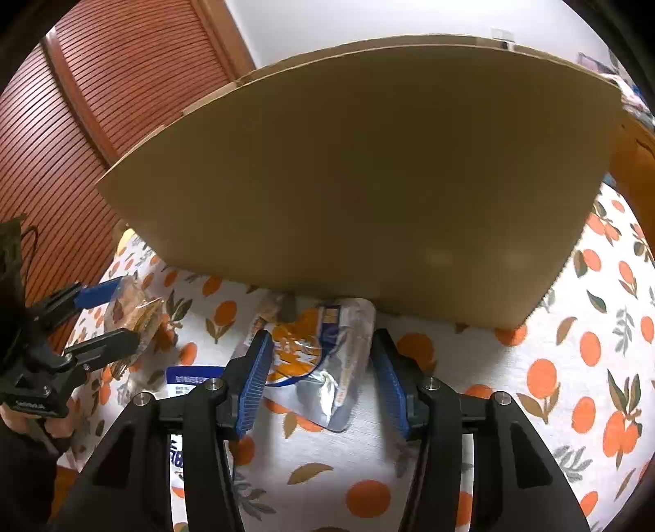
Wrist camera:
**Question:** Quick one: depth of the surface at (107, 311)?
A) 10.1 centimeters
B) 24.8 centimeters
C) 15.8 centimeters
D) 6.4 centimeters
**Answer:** C)

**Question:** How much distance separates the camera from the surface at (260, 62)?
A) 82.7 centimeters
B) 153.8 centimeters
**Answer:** B)

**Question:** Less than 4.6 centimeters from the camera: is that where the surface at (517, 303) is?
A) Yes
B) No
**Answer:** B)

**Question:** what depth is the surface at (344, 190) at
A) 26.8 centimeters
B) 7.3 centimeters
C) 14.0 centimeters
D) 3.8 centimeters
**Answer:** B)

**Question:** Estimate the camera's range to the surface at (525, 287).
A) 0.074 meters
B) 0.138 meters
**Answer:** A)

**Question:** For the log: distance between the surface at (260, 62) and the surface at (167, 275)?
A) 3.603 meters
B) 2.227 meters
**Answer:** B)

